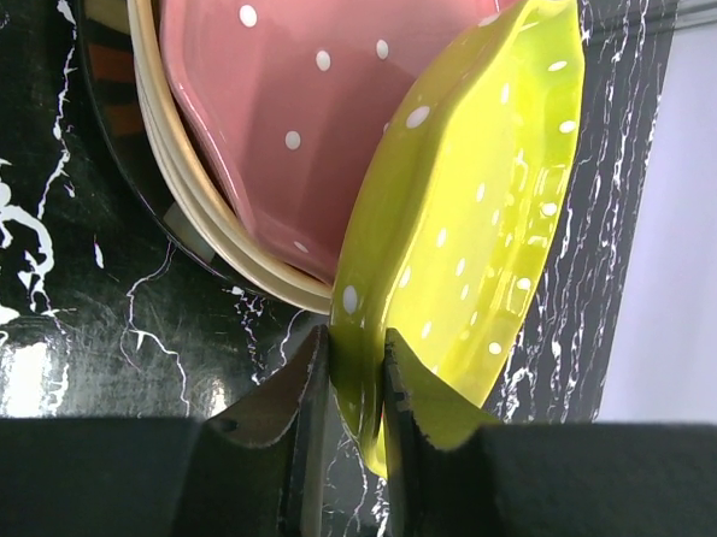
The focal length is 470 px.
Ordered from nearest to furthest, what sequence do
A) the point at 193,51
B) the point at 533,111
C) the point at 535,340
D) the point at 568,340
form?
the point at 193,51
the point at 533,111
the point at 535,340
the point at 568,340

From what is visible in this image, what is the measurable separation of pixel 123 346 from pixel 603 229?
53.2 cm

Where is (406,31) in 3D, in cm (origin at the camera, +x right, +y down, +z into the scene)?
(1.9, -9.5, 18.9)

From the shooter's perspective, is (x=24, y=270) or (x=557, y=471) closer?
(x=557, y=471)

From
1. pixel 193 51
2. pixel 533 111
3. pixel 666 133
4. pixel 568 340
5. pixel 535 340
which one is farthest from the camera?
pixel 666 133

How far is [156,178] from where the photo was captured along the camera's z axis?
182 mm

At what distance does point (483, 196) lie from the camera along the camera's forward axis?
0.673 ft

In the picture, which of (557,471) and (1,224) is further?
(1,224)

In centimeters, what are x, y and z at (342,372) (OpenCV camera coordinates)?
(-0.4, 3.0, 13.3)

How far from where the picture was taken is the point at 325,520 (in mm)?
312

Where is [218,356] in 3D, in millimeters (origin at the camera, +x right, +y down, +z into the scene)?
(-72, 46, 242)

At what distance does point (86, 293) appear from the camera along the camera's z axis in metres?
0.197

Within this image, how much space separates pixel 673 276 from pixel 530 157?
19.86 inches

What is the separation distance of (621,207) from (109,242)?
58.7cm

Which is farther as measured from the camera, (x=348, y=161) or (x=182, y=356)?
(x=182, y=356)

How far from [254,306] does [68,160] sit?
108mm

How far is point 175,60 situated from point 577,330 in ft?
1.770

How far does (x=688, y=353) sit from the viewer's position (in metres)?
0.588

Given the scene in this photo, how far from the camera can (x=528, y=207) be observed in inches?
9.63

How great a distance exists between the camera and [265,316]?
0.843 feet

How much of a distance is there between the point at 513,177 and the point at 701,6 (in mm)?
605

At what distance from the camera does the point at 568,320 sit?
0.527 metres

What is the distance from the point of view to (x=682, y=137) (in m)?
0.614
